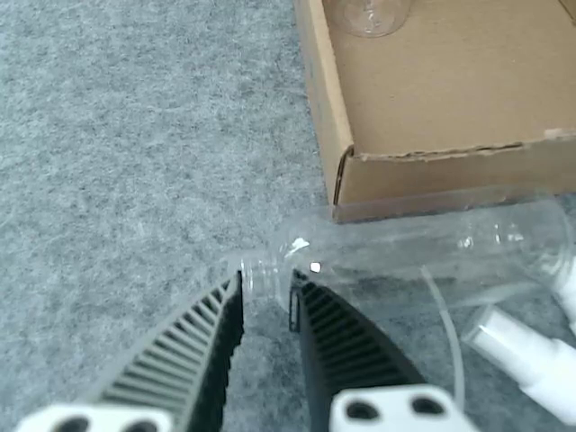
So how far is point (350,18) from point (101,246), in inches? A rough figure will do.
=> 7 inches
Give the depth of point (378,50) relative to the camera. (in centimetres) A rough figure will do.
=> 22 centimetres
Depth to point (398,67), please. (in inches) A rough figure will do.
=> 9 inches
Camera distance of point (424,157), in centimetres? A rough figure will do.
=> 14 centimetres
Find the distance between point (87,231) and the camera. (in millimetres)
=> 190 millimetres
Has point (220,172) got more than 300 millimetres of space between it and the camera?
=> no
